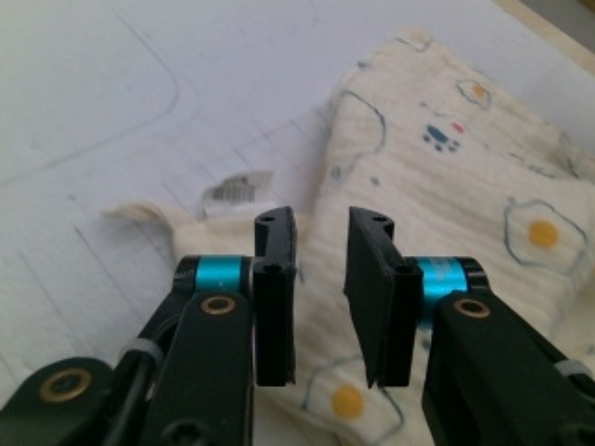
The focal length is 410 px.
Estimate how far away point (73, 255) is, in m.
0.146
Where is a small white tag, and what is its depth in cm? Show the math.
Position in the image: (240, 196)
Endpoints: (203, 198), (268, 190)
Span in pixels = √((268 - 203)² + (198 - 190)²) = 65 px
Physical span ≈ 3.0 cm
Distance from the camera = focal length × physical span / span in pixels = 410 × 3.0 / 65 = 18.9 cm
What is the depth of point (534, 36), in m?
0.358
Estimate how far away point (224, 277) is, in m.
0.079
